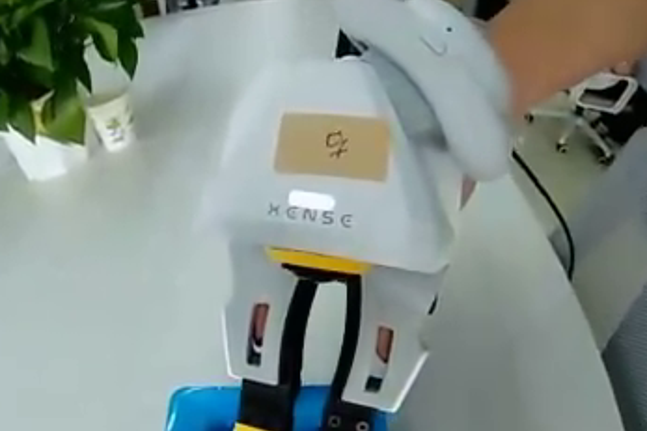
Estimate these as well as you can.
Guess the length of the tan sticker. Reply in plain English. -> Probably 2.5 centimeters.
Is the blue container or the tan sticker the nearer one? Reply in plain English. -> It looks like the tan sticker is nearer.
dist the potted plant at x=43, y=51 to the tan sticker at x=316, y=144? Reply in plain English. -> Around 37.0 centimeters, point to point.
